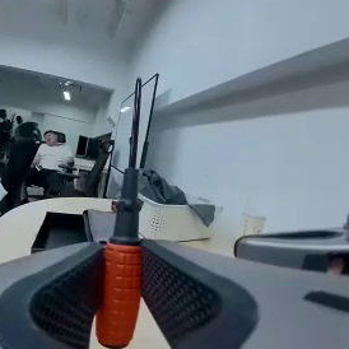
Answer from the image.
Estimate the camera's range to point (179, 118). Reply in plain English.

Roughly 160.5 centimetres from the viewpoint.

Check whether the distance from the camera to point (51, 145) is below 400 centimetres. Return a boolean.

true

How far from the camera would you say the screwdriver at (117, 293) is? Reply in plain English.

I'd estimate 10.6 centimetres.

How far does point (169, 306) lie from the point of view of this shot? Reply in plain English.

I'd say 9.0 centimetres.

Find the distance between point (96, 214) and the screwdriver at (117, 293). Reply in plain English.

Estimated: 50.1 centimetres.

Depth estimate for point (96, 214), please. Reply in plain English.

Roughly 56.0 centimetres from the viewpoint.

